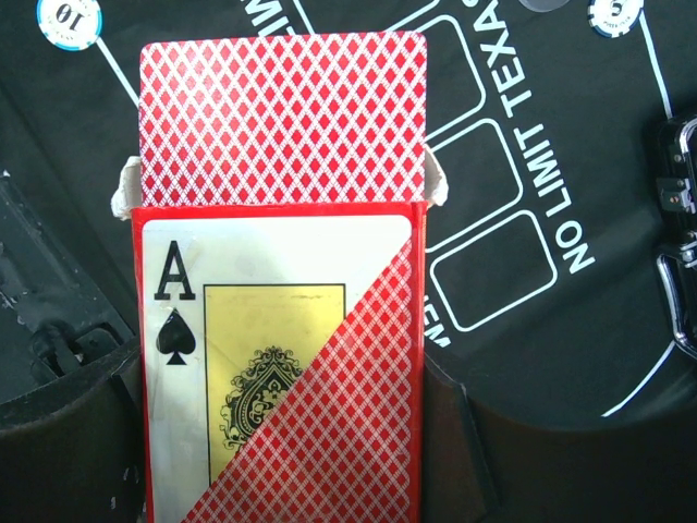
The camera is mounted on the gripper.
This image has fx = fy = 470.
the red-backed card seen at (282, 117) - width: 36 millimeters
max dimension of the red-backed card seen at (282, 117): 62 millimeters
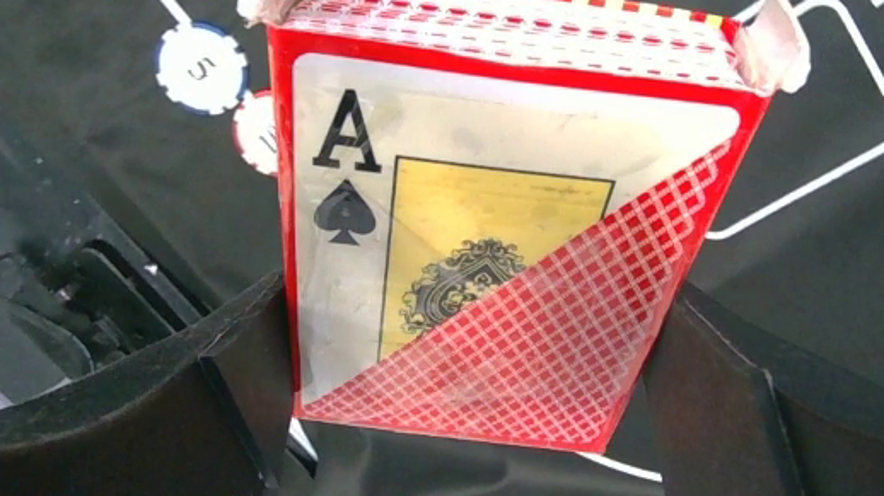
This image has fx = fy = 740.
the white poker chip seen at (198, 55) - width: 40 millimeters
